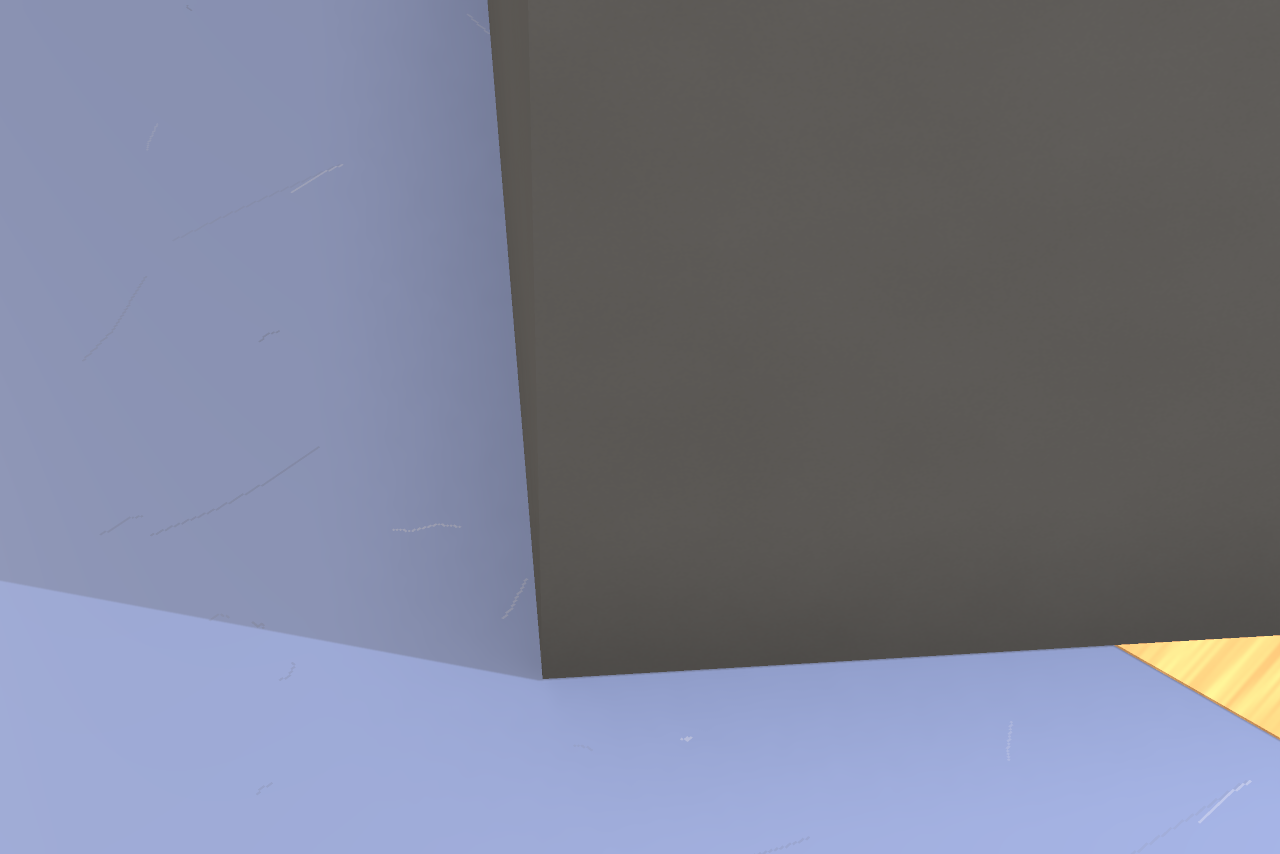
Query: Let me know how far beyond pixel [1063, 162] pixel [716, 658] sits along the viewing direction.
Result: 76 mm
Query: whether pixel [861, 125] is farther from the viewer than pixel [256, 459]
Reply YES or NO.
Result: NO
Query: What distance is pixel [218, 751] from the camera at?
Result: 529 mm
